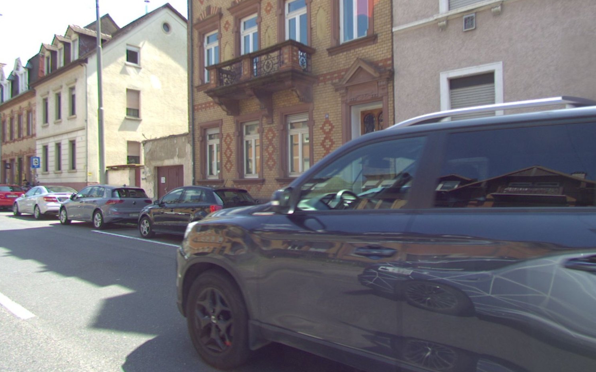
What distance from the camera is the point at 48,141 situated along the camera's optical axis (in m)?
26.6

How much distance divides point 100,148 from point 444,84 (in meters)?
20.7

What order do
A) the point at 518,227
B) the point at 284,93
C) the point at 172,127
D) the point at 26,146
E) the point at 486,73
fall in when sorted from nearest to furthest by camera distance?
1. the point at 518,227
2. the point at 486,73
3. the point at 284,93
4. the point at 172,127
5. the point at 26,146

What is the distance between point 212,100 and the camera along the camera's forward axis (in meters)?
13.4

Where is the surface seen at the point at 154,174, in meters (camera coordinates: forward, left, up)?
(17.90, 6.51, 0.52)

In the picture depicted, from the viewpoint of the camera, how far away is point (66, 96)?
80.7ft

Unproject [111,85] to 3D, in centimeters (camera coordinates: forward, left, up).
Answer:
(2373, 1133, 597)

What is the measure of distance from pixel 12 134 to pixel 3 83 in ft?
15.4

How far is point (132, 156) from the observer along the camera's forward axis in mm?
24964

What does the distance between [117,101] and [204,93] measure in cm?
1163

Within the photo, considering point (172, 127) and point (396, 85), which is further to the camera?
point (172, 127)

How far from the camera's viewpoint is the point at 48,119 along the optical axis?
2661 centimetres

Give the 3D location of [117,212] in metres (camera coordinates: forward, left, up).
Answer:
(12.45, 5.68, -0.82)

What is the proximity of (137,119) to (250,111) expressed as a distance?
1425cm

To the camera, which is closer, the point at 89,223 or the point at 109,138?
the point at 89,223

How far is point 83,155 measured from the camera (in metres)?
23.0

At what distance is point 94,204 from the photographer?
1279cm

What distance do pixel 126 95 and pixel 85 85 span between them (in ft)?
8.20

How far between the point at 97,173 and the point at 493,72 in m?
21.7

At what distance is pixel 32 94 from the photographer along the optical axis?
92.8 ft

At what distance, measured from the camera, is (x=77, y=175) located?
925 inches

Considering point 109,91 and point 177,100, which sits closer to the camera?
point 109,91

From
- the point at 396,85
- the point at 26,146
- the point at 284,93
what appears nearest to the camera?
the point at 396,85
